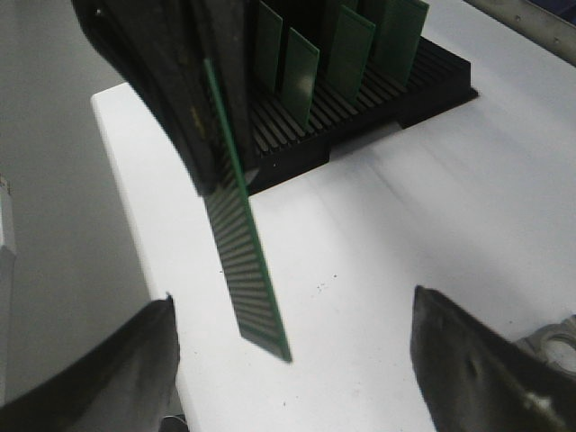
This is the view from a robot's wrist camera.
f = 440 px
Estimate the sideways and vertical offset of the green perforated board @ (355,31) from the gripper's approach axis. right by 2.3 in, then up by 3.1 in
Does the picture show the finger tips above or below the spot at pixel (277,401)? above
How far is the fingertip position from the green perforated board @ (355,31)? approximately 14.4 in
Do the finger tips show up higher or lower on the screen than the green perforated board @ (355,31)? lower
